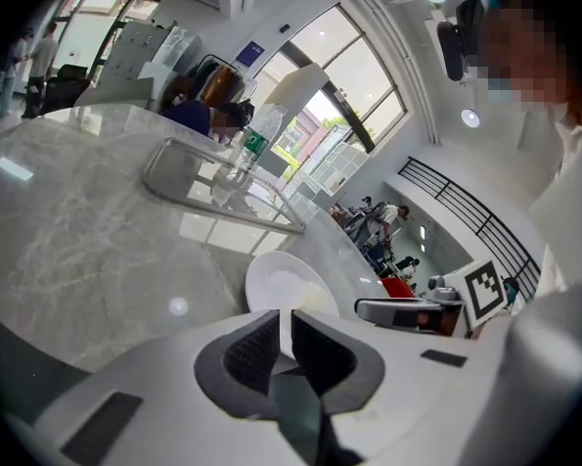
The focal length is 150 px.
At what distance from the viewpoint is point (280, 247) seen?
25.9cm

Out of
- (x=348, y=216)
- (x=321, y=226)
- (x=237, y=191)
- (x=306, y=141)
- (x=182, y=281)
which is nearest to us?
(x=182, y=281)

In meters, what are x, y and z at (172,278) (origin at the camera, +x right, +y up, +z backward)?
(-0.103, -0.040, -0.103)

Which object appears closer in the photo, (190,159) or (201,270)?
(201,270)

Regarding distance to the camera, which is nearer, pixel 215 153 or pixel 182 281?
pixel 182 281

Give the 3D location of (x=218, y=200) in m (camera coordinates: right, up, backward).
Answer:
(-0.123, 0.056, -0.232)

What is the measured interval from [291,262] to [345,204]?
15.621 ft

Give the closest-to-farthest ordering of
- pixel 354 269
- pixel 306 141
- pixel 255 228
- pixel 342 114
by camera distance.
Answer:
pixel 255 228 → pixel 354 269 → pixel 342 114 → pixel 306 141

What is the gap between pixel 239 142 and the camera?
221.3 cm

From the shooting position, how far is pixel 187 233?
14.6cm

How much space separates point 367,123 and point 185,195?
16.045 ft

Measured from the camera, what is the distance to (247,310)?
0.435 feet

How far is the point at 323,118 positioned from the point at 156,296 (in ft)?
14.798

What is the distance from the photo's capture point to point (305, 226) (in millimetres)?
399

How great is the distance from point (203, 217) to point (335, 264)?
32.3 cm

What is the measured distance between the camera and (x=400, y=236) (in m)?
5.628

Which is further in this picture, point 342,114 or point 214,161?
point 342,114

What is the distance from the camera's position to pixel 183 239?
0.137 m

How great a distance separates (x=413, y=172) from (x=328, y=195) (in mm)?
3557

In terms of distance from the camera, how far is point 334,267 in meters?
0.358

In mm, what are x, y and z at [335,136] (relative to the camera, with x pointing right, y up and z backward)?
(1227, 2597, -3478)

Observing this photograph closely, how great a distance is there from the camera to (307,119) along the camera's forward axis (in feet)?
10.602

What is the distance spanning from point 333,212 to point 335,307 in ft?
12.378
